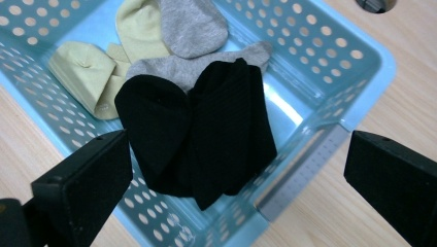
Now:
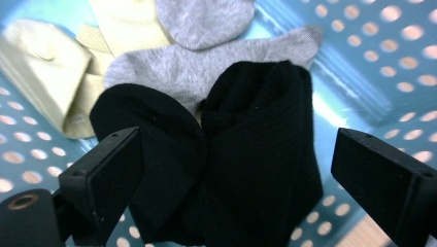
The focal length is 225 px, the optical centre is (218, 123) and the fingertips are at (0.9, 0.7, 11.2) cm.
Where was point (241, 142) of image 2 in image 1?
[213, 107]
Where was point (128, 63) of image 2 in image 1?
[142, 64]
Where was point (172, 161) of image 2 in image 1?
[169, 124]
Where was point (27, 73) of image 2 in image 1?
[71, 75]
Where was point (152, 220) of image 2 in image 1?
[155, 169]
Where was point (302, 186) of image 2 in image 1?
[258, 143]
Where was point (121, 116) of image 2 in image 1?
[136, 99]
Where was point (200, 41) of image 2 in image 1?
[190, 52]
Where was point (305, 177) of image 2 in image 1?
[260, 137]
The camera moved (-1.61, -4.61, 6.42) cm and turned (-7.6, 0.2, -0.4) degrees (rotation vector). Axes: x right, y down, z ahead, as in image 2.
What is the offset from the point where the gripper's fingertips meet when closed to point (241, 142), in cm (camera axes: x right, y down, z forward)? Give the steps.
In image 1: (213, 107)
Lens distortion: small
Without the rotation = (213, 107) rotated by (7.6, -0.2, 0.4) degrees = (212, 76)
Disparity in y = 76 - 142 = -66 px
Pixels from centre = 76 - 123 = -47 px
Depth = (focal length · move down - pixels from centre · move ahead) / disparity = (225 · (-4.61) - (-47) · 6.42) / (-66) = (-1037.25 - (-301.74)) / (-66) = -735.51 / (-66) = 11.1 cm
Right of the camera = (x - centre x) · depth / focal length = (241 - 218) · 11.1 / 225 = 1.1 cm
Down from the camera = (y - centre y) · depth / focal length = (142 - 123) · 11.1 / 225 = 0.9 cm
Offset = (right, down, depth) - fingertips = (1.1, 0.9, 11.1) - (0.9, 0.7, 11.2) = (0.2, 0.2, -0.1) cm
Between the fingers? yes
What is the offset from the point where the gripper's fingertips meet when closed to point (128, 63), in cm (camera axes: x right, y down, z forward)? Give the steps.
In image 1: (142, 64)
Lens distortion: small
Without the rotation = (142, 64) rotated by (7.6, -0.2, 0.4) degrees = (138, 30)
Disparity in y = 30 - 63 = -33 px
Pixels from centre = 30 - 123 = -93 px
Depth = (focal length · move down - pixels from centre · move ahead) / disparity = (225 · (-4.61) - (-93) · 6.42) / (-33) = (-1037.25 - (-597.06)) / (-33) = -440.19 / (-33) = 13.3 cm
Right of the camera = (x - centre x) · depth / focal length = (128 - 218) · 13.3 / 225 = -5.3 cm
Down from the camera = (y - centre y) · depth / focal length = (63 - 123) · 13.3 / 225 = -3.5 cm
Offset = (right, down, depth) - fingertips = (-5.3, -3.5, 13.3) - (0.9, 0.7, 11.2) = (-6.2, -4.2, 2.1) cm
Between the fingers? no
